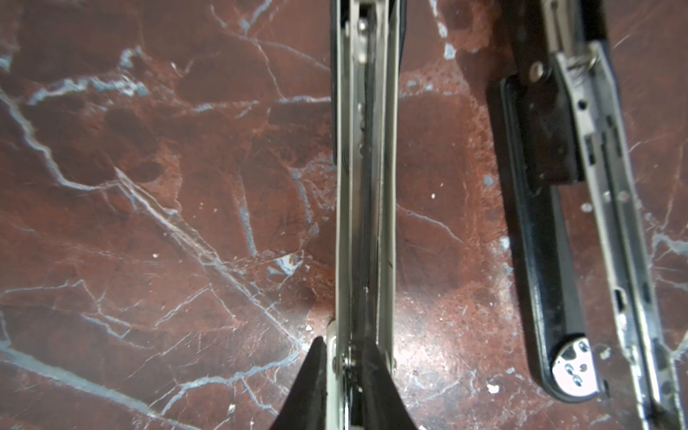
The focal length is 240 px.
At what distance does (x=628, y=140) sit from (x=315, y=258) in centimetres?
16.0

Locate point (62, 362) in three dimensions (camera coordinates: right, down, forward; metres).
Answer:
(-0.145, 0.072, 0.125)

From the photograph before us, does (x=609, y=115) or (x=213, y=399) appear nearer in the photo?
(x=609, y=115)

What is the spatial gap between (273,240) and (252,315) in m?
0.038

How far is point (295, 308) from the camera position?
12.3 centimetres

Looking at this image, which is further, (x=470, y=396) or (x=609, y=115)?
(x=470, y=396)

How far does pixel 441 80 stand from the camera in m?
0.113

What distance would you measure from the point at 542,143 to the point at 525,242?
1.64 inches

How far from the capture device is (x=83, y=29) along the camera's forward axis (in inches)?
4.32

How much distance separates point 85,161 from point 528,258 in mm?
214

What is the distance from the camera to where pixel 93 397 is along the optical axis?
0.126m

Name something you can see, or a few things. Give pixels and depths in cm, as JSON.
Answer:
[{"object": "black stapler", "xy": [539, 223], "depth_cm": 10.9}]

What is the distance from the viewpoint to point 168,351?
0.124 metres

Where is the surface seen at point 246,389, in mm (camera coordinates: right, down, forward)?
(-51, 86, 127)

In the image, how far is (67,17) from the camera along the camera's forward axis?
0.358 feet

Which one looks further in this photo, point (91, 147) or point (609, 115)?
point (91, 147)

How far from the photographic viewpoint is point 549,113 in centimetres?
9.1

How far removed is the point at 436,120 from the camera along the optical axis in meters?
0.114
